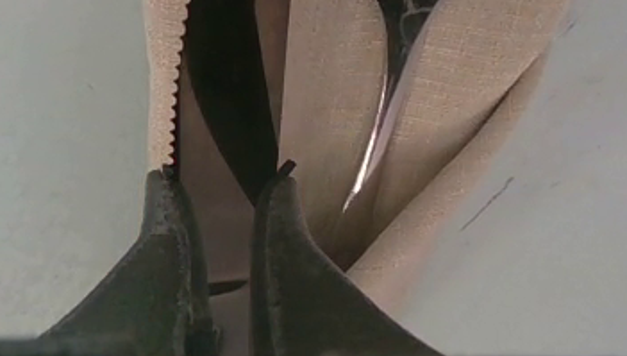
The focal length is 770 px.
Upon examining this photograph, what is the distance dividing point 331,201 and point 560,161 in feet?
0.274

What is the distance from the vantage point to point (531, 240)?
282mm

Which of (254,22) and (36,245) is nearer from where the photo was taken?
(254,22)

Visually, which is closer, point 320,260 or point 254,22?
point 320,260

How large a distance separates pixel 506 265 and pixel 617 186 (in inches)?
1.86

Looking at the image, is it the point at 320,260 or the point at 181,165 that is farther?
the point at 181,165

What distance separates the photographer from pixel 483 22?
0.621 feet

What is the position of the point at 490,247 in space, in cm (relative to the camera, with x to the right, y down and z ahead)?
(6.0, 2.3, 27.9)

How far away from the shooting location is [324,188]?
0.686 ft

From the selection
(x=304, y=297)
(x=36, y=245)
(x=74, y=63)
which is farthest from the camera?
(x=36, y=245)

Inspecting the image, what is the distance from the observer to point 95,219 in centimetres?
21.2

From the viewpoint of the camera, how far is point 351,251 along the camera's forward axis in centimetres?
22.7

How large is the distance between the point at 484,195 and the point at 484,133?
0.135 feet

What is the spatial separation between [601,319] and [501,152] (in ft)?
0.455

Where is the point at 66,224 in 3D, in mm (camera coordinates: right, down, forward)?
(-69, 13, 211)

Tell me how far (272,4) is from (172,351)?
3.18 inches

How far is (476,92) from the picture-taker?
0.204 metres

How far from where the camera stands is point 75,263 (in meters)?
0.224

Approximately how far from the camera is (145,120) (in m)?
0.191

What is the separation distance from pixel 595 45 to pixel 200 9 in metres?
0.132

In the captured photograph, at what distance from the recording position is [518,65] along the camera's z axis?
0.670 feet

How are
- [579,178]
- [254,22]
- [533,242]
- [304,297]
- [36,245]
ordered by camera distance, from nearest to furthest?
[304,297], [254,22], [36,245], [579,178], [533,242]

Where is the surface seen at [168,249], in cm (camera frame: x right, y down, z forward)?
(-1.9, 0.9, 10.0)
